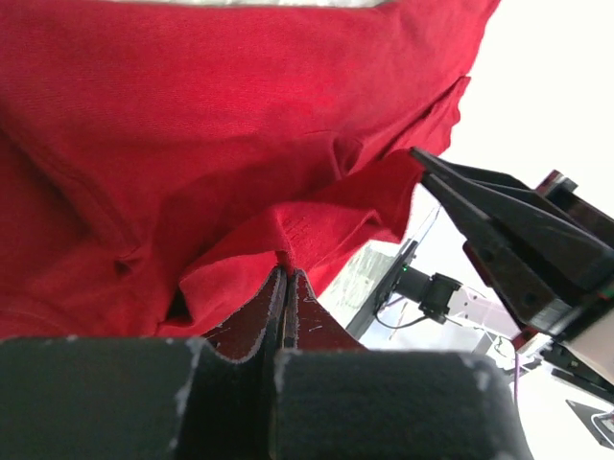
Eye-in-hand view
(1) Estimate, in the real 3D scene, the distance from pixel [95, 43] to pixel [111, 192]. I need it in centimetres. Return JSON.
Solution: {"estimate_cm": 4.5}
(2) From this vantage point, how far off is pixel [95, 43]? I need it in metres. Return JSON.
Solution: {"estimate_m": 0.110}
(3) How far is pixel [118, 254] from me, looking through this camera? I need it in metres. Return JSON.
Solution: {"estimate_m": 0.141}
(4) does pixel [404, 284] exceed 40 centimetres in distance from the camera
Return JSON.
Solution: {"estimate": true}
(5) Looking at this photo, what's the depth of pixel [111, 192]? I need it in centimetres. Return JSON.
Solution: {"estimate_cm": 12.6}
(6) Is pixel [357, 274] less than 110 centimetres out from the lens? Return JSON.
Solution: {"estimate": true}
